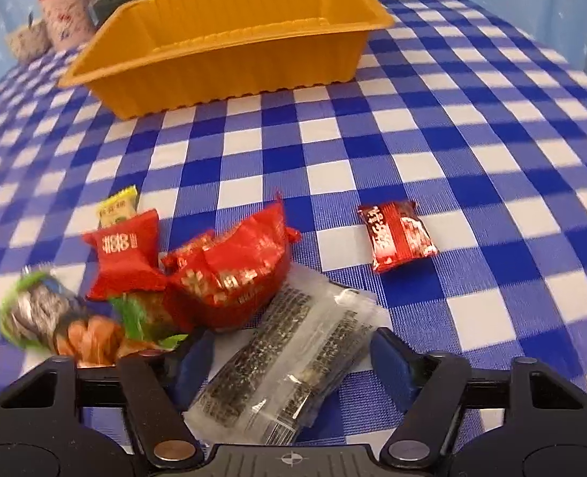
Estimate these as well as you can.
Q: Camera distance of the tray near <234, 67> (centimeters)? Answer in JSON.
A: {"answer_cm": 29.2}
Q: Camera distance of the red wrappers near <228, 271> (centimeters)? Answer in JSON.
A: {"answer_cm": 16.0}
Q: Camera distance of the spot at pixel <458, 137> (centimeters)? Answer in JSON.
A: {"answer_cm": 25.6}
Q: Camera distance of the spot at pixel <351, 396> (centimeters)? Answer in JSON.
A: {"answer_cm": 15.4}
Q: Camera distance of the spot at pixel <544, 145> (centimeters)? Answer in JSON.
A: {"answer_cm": 24.1}
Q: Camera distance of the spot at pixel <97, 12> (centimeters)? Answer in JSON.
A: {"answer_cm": 53.8}
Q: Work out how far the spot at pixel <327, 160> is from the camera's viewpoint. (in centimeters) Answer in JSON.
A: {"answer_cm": 25.5}
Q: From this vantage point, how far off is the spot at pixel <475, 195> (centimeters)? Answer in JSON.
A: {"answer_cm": 21.8}
